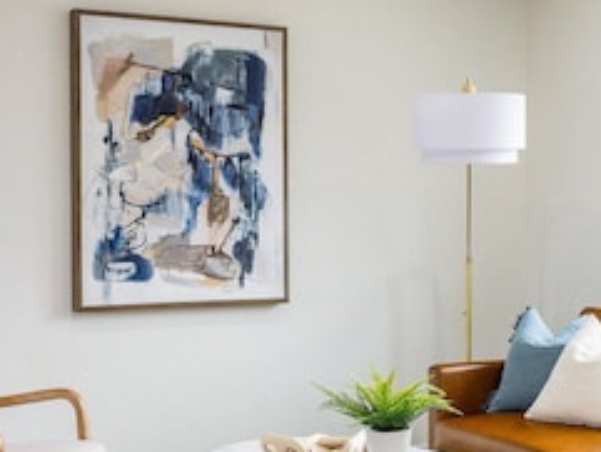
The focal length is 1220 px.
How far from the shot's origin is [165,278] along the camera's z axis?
5349 millimetres

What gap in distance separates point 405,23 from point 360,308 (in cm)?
137

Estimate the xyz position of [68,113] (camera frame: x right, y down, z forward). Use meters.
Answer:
(-0.93, -0.45, 5.23)

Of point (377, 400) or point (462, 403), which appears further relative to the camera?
point (462, 403)

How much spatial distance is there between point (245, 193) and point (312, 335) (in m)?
0.73

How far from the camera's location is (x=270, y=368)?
18.3 ft

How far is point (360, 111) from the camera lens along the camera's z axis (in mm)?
5783

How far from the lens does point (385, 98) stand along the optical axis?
5833mm

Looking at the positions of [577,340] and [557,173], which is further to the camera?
[557,173]

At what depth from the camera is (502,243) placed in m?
6.10

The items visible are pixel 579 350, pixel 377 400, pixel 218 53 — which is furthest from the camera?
pixel 218 53

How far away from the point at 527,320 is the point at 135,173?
175 centimetres

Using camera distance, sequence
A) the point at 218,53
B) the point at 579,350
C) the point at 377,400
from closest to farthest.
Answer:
the point at 377,400 → the point at 579,350 → the point at 218,53

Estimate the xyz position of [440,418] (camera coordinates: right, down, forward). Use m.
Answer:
(0.55, 0.76, 4.76)

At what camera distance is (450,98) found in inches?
193

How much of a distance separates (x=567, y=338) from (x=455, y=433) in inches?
24.2

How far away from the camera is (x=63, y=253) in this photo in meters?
5.22

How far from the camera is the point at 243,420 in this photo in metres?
5.52

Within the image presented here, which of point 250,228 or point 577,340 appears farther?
point 250,228

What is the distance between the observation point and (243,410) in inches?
217

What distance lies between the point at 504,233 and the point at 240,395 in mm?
1598

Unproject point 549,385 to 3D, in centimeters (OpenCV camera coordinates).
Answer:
(95, 61, 459)

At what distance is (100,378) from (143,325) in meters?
0.28
